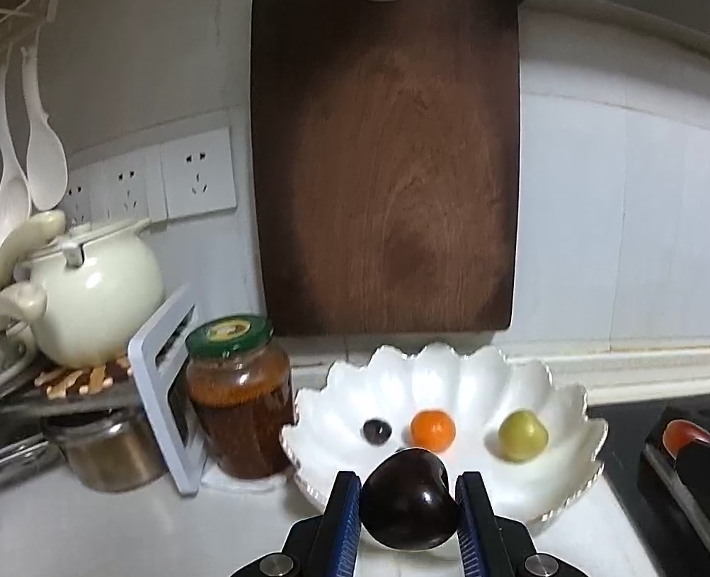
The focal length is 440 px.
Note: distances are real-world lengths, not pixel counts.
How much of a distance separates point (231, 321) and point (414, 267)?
0.626ft

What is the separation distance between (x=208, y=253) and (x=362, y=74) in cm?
25.6

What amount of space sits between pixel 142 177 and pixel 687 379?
0.758 m

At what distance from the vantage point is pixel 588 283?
469mm

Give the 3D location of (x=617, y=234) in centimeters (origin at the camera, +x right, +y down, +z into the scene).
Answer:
(30.6, -7.7, 44.7)

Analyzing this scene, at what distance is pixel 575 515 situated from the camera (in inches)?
11.82

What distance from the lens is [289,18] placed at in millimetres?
379

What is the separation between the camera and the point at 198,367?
1.198 ft

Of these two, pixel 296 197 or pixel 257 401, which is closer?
pixel 257 401

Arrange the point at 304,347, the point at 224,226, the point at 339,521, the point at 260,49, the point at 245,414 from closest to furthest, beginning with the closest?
the point at 339,521
the point at 245,414
the point at 260,49
the point at 224,226
the point at 304,347

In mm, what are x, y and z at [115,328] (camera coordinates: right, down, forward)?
(-227, 28, 365)

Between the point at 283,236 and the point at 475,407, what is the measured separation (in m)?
0.277

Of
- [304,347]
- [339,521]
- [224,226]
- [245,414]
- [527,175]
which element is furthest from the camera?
[304,347]

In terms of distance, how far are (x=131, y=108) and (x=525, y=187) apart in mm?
456

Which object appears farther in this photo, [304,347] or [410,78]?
[304,347]

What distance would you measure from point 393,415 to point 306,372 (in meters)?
0.124

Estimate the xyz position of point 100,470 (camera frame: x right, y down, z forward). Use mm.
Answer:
(-268, 169, 362)

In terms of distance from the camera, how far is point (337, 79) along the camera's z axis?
0.396m

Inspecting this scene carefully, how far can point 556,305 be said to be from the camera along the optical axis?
0.481m

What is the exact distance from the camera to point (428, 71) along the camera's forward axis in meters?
0.387

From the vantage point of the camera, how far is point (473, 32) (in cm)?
37.0

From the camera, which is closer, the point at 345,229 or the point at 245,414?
the point at 245,414

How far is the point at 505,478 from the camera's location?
1.144 ft
